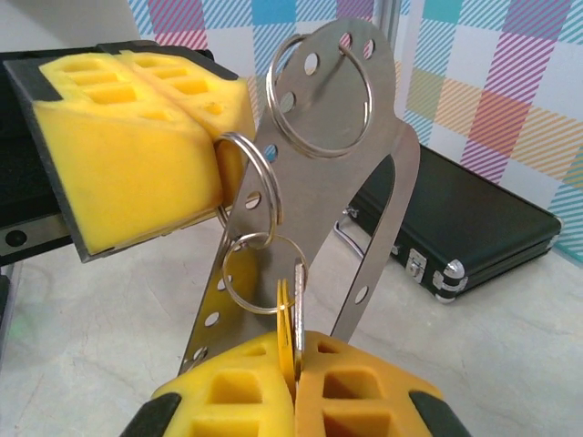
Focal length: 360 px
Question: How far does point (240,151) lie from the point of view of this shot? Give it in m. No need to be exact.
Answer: It's about 0.07 meters away.

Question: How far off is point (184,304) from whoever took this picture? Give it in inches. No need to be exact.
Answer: Roughly 18 inches from the viewpoint.

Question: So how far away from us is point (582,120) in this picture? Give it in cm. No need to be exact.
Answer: Somewhere near 48 centimeters.

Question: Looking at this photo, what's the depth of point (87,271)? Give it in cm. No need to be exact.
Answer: I'd say 49 centimeters.

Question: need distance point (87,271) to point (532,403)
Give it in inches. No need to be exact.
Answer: Around 21 inches, point to point.

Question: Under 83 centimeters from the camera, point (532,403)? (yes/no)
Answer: yes

